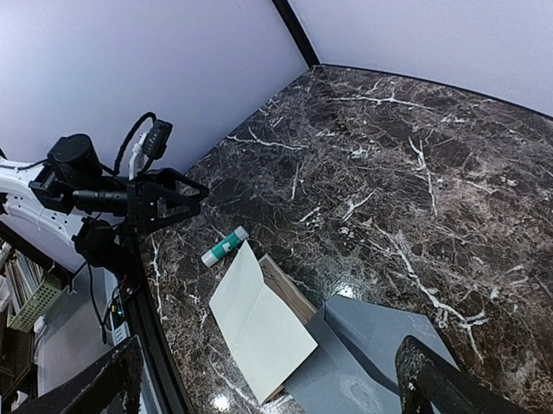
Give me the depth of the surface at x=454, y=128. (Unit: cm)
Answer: Approximately 41.6 cm.
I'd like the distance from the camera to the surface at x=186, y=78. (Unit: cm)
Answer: 70.8 cm.
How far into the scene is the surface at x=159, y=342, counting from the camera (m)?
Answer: The surface at x=159, y=342 sits about 0.445 m away.
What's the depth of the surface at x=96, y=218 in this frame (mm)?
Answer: Looks like 572 mm.
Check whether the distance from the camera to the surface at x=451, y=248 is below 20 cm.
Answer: No
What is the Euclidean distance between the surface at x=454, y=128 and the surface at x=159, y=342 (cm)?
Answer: Estimated: 61.5 cm.
